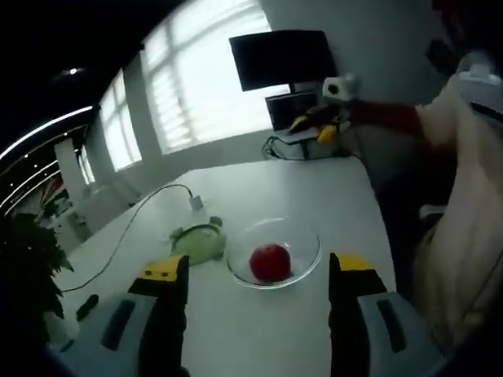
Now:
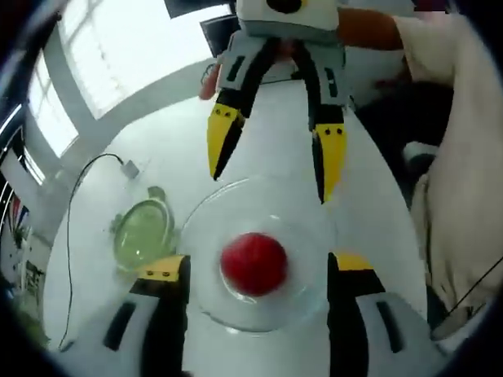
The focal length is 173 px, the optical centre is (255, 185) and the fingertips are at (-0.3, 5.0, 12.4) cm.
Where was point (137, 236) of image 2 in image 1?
[194, 244]
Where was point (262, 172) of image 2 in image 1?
[295, 216]
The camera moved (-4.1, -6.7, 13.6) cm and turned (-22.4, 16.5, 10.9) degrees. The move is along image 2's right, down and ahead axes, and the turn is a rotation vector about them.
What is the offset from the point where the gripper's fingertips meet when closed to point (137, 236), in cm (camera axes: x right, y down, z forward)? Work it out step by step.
Same point in image 1: (194, 244)
Lens distortion: too large to triangulate
Depth ≈ 26.4 cm
Right of the camera ≈ -22.6 cm
Down from the camera ≈ 9.8 cm
Offset = (right, down, depth) - fingertips = (-22.6, 9.8, 26.4) - (-0.3, 5.0, 12.4) = (-22.3, 4.8, 14.0) cm
Would the fingertips close on that exact spot? no
